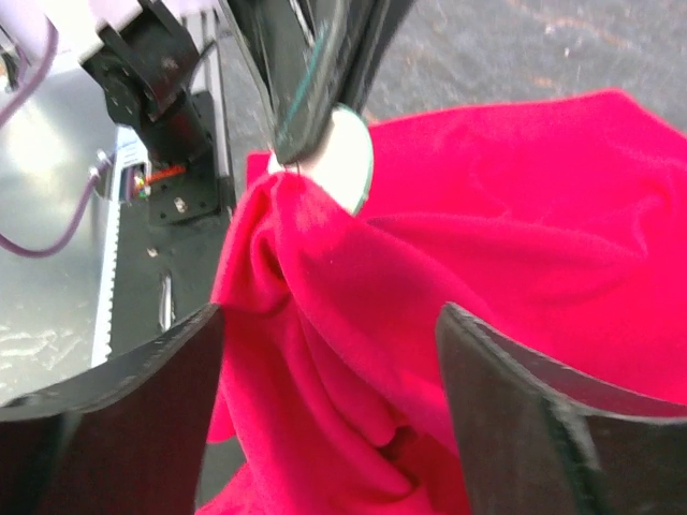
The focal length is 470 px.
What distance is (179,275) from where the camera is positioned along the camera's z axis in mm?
407

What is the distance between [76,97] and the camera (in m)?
0.603

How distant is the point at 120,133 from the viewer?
540 mm

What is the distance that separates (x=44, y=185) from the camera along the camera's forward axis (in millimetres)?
510

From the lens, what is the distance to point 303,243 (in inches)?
5.14

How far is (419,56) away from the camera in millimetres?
537

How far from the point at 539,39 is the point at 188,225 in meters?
0.432

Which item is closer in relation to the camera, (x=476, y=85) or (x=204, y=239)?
(x=204, y=239)

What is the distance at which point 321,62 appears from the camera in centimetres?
13.6

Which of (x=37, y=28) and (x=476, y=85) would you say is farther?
(x=37, y=28)

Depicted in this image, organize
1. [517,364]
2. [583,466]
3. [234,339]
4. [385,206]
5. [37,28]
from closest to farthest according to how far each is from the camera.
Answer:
[583,466], [517,364], [234,339], [385,206], [37,28]

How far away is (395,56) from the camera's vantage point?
0.543 meters

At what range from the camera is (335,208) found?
5.07 inches

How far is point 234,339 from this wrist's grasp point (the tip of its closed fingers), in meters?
0.033

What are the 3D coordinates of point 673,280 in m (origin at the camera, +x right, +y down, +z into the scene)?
(0.221, 0.016, 0.313)

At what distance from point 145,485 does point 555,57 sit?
1.806 ft

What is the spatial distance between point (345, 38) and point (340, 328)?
8.5 cm

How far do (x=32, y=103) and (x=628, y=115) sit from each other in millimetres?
706

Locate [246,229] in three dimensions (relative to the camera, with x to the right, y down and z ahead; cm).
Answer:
(-3.1, -0.9, 14.6)

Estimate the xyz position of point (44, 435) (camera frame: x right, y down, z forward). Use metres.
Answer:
(-0.037, 0.022, 0.056)

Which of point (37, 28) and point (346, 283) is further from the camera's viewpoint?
point (37, 28)

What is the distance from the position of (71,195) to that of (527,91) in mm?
492

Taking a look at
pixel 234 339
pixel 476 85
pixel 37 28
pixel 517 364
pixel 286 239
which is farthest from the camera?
pixel 37 28

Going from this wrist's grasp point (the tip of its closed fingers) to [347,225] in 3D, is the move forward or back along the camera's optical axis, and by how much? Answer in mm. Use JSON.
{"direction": "back", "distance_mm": 22}

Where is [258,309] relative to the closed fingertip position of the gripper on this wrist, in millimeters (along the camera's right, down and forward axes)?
(-24, 0, 2)

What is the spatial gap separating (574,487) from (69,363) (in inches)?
15.90

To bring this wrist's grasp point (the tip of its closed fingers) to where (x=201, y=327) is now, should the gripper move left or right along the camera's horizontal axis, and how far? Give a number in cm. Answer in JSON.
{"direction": "left", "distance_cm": 3.3}
